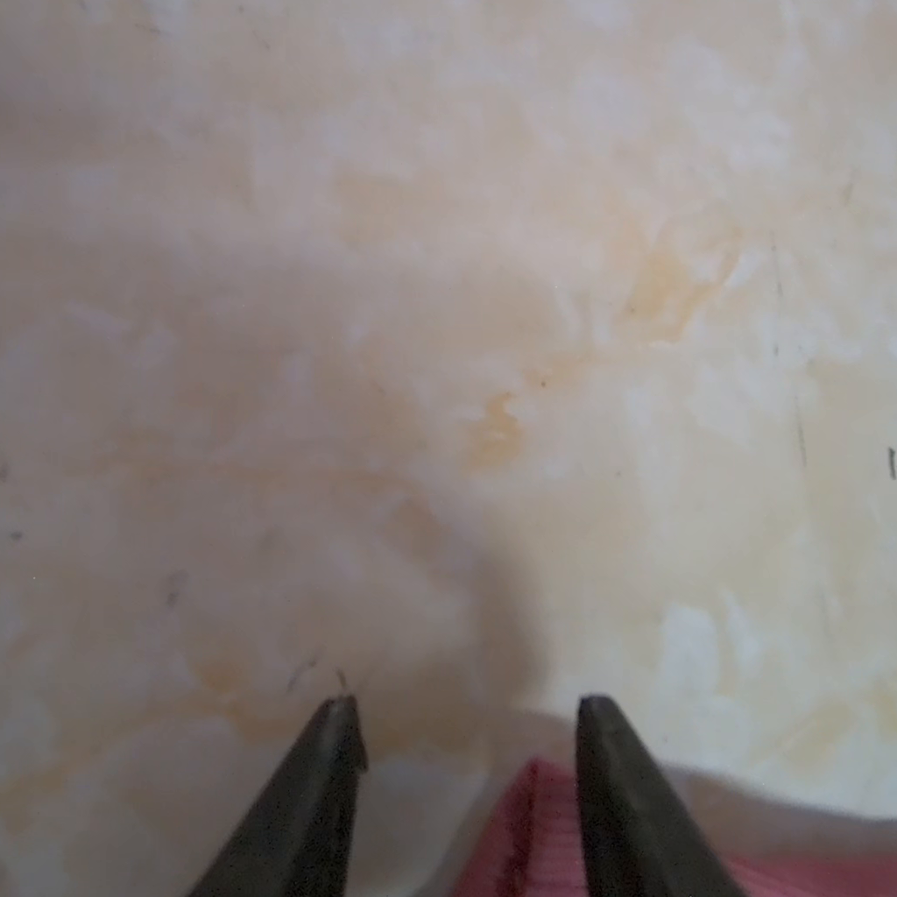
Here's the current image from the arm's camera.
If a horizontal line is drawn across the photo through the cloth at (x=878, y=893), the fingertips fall above it.
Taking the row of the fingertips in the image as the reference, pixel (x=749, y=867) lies below it.
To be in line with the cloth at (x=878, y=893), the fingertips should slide 79 mm to the right.
